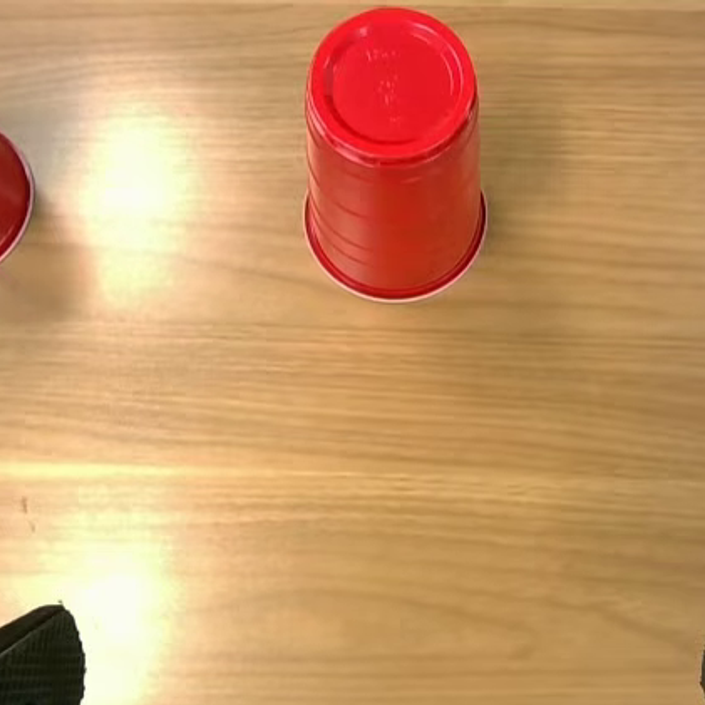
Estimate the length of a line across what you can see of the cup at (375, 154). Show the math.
Physical size ≈ 6.9 cm
Opposite edges: (307, 154), (478, 154)
Apparent size = 478 - 307 = 171 px
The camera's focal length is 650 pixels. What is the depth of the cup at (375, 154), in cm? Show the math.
Depth = focal length × physical size / apparent size = 650 × 6.9 / 171 = 26.2 cm
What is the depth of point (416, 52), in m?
0.238
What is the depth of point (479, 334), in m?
0.340
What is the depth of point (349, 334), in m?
0.341
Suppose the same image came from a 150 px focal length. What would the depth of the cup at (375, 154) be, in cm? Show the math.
Depth = focal length × physical size / apparent size = 150 × 6.9 / 171 = 6.1 cm
